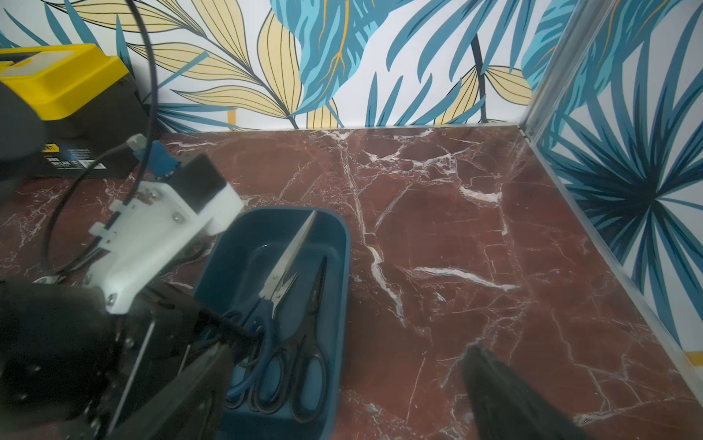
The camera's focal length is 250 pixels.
how far past the spot at (592, 244) is the spot at (239, 34), depth-wise
Answer:
4.8 inches more distance.
Say the depth of the spot at (281, 43).
Answer:
I'd estimate 18.7 inches.
How big is the depth gap between the spot at (385, 106) and the spot at (174, 426)?
Answer:
Roughly 19.2 inches farther from the camera.
How far away does the spot at (76, 293) sit from the point where this was shot?
Answer:
Roughly 4.7 inches.
how far between the spot at (239, 34) and the spot at (592, 244)
Answer:
That's roughly 26.2 inches.
Could you work out the distance between the spot at (76, 293) and the spot at (385, 106)?
Answer:
The distance is about 21.8 inches.
Work out how far the spot at (138, 264) is from the camera's viewpoint.
Answer:
It's roughly 5.3 inches from the lens.
dist the spot at (174, 426) to the spot at (138, 264)?
Answer:
Just about 3.9 inches.
